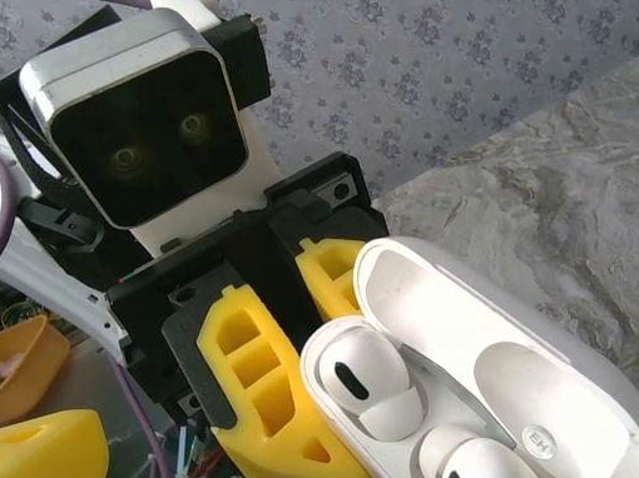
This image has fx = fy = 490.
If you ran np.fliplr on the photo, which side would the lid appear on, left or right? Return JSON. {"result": "left"}
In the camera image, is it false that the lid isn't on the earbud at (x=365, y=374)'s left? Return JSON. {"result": "no"}
